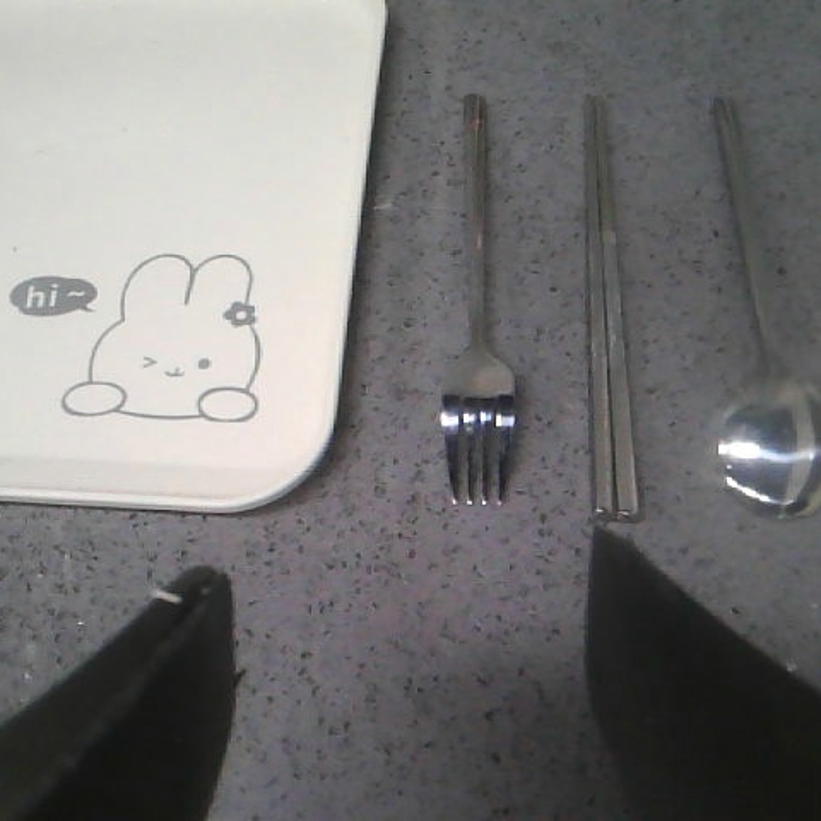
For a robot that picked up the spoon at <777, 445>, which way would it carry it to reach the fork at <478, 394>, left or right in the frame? left
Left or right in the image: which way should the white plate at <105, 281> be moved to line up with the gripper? right
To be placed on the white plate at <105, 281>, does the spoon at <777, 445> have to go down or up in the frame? up
